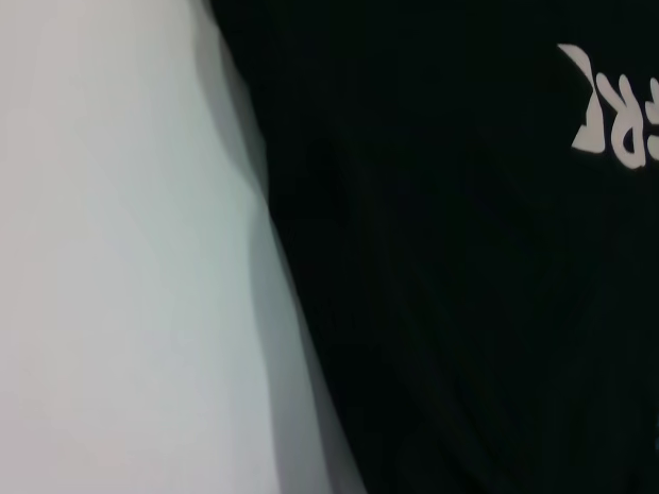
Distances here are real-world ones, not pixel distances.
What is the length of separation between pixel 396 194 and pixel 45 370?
0.129 metres

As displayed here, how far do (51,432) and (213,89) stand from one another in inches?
4.37

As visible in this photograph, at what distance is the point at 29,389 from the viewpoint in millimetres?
158

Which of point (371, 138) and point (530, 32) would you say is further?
point (530, 32)

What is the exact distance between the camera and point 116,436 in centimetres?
16.8

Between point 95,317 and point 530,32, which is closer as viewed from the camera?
point 95,317

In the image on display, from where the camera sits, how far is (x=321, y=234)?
0.688ft

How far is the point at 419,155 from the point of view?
0.245m

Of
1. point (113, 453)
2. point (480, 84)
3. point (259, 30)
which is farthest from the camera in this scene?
point (480, 84)

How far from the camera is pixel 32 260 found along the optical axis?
0.537 feet

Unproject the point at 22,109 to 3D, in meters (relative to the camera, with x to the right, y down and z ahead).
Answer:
(-0.080, -0.036, 0.169)

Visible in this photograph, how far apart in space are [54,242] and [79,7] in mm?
68

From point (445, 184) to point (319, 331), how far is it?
80mm

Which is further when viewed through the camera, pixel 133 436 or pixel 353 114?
pixel 353 114

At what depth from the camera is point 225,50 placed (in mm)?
213

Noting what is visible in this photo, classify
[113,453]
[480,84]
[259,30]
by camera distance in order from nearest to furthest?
[113,453], [259,30], [480,84]

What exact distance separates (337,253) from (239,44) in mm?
75

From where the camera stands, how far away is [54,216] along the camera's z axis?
169 millimetres

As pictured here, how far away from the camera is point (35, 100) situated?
6.75 inches

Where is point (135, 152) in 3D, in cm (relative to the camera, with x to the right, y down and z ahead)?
(-5.5, -2.7, 18.5)

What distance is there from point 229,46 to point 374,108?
0.056m

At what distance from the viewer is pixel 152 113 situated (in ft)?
0.627

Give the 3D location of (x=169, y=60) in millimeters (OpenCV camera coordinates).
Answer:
(-49, -57, 199)
